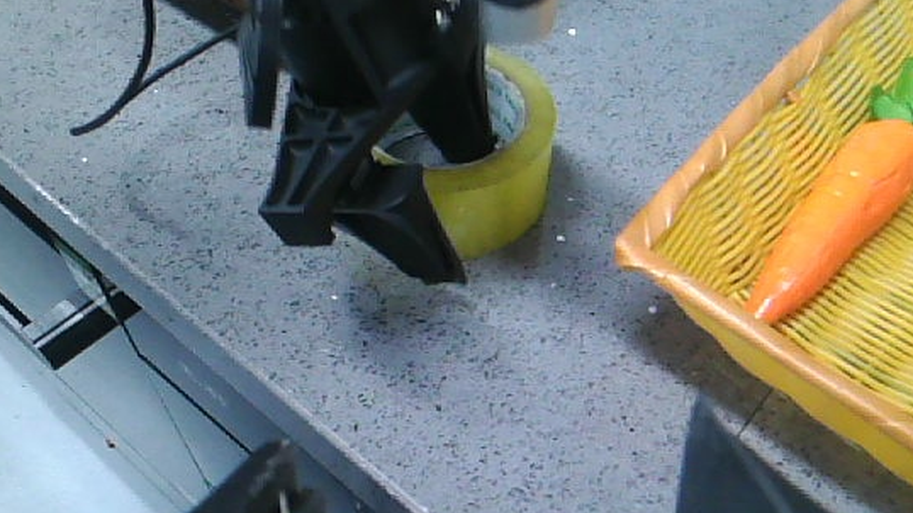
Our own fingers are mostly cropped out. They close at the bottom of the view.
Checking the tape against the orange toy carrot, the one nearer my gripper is the tape.
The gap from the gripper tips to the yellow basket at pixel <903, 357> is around 305 mm.
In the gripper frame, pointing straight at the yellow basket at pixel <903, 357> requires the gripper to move down.
